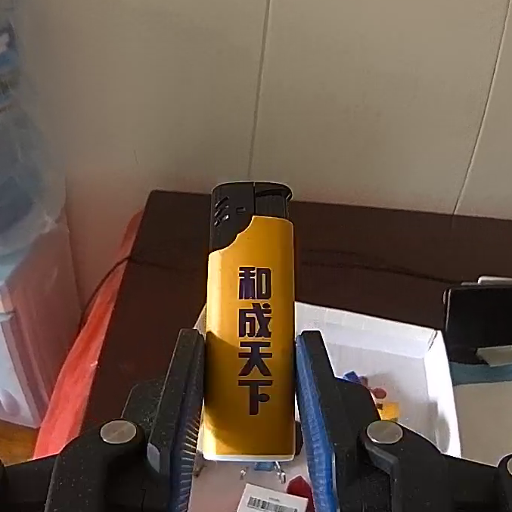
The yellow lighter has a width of 2 cm.
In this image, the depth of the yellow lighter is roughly 11 cm.
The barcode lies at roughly 29 cm from the camera.
